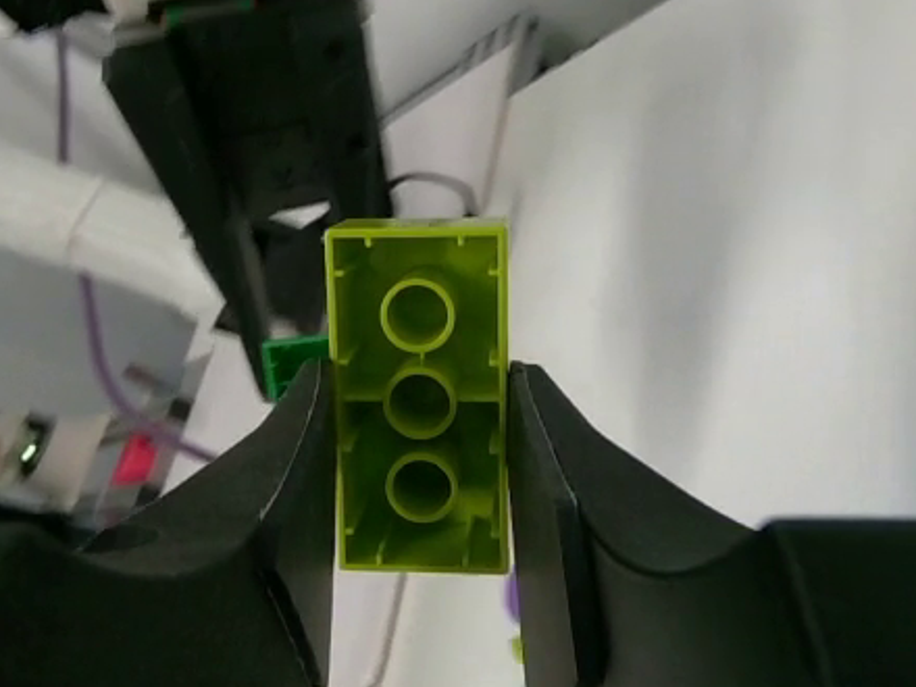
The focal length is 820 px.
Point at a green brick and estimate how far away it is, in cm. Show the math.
Pixel: (417, 290)
Edge pixels: (417, 221), (419, 571)
Size in pixels = sqrt((419 - 417)**2 + (571 - 221)**2) = 350 px
Physical size ~ 5.6 cm
Depth = focal length * physical size / size in pixels = 820 * 5.6 / 350 = 13.1 cm
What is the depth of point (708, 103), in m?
0.503
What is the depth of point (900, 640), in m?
0.031
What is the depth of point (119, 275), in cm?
51.2
